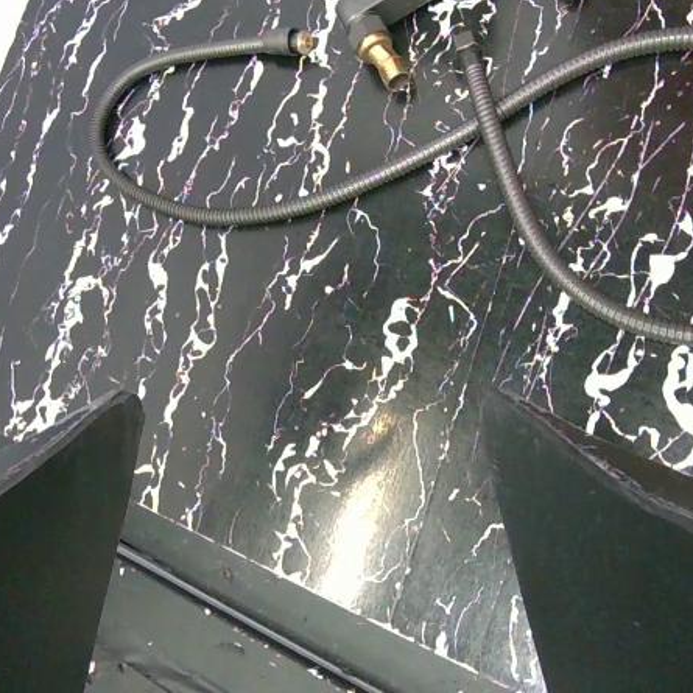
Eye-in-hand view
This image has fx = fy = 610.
How far must the arm move sideways so the gripper is aligned with the black ribbed hose at pixel (x=668, y=39) in cm? No need to be exact. Number only. Positive means right. 22
Straight-line distance, gripper fingertips to the brass fitting at pixel (x=377, y=50) in cm? No need to be exact. Number only. 36
Please estimate how far the black ribbed hose at pixel (x=668, y=39) lies ahead of the gripper tips along its pointing axis. Report lengths in cm. No need to be exact. Number only. 29
